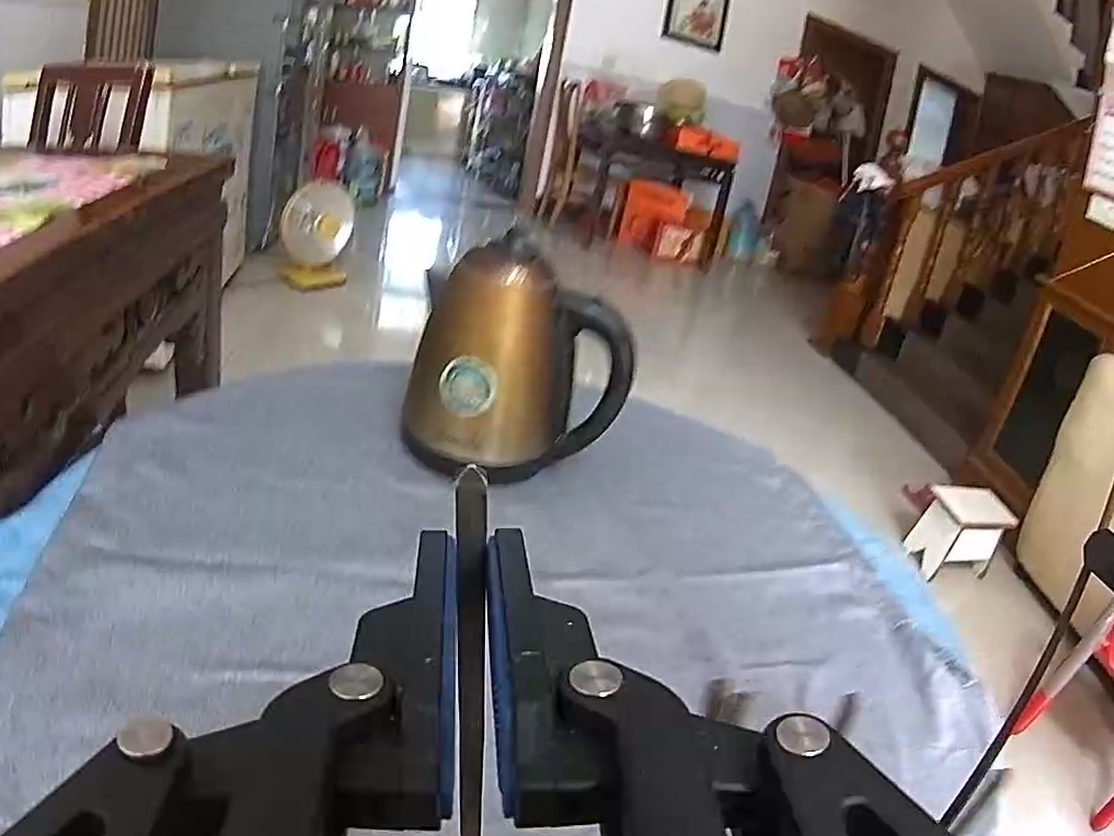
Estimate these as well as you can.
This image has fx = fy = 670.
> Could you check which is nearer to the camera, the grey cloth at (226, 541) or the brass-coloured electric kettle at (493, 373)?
the grey cloth
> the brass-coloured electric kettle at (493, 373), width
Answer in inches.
8.0 inches
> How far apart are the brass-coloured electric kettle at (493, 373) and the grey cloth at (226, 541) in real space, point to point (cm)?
27.4 centimetres
